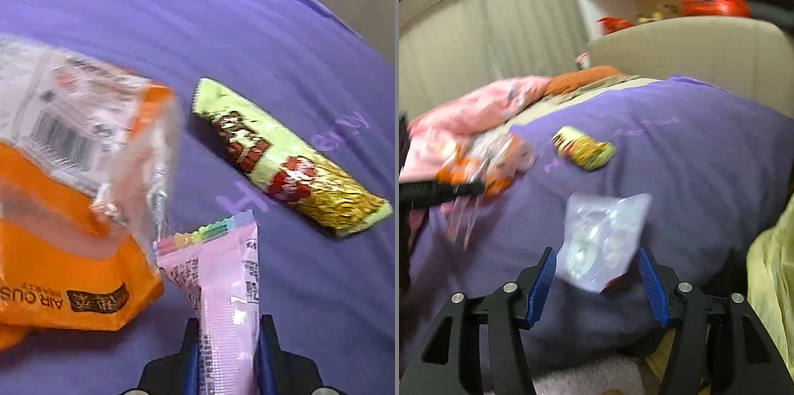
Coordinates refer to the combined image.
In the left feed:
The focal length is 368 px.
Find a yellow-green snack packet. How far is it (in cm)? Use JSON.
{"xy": [285, 165], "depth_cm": 22.7}
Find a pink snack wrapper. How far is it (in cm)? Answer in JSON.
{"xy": [228, 369], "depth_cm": 10.0}
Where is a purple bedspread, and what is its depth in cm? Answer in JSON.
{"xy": [291, 39], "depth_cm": 45.8}
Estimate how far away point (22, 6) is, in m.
0.271
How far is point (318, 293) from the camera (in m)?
0.203
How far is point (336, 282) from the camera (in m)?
0.213
